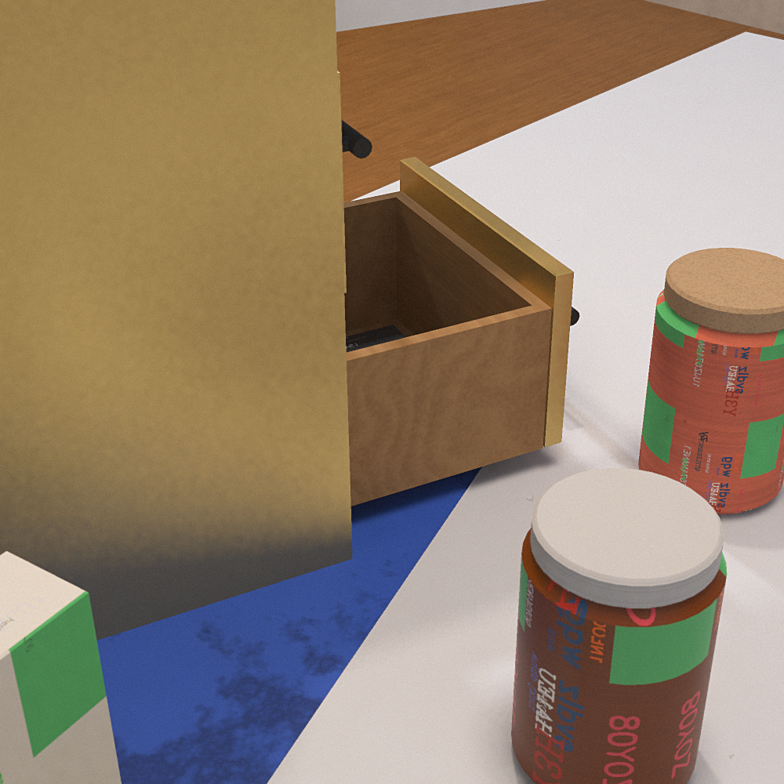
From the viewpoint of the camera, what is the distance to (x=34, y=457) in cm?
59.8

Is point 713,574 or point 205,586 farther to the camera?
point 205,586

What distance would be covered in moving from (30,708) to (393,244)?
0.51 metres

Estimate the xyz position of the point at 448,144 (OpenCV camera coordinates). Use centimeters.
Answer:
(13.6, -60.0, 315.1)

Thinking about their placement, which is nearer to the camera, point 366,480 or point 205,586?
point 205,586

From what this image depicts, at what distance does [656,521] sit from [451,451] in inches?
9.14

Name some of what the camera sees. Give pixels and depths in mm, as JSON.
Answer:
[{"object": "jar", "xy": [718, 379], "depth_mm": 699}]

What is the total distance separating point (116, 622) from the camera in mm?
666

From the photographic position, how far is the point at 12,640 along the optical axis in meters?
0.41

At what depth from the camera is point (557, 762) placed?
55.9 cm

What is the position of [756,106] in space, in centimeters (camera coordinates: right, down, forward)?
(37.4, -29.4, 133.4)

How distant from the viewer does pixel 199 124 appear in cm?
55.6

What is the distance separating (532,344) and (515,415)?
0.05m

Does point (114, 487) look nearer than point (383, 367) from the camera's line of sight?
Yes

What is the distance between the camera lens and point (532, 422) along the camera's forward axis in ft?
2.52

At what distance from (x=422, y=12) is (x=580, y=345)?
0.36m

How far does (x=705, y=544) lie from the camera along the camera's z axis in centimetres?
51.7

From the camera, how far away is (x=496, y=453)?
0.77 m
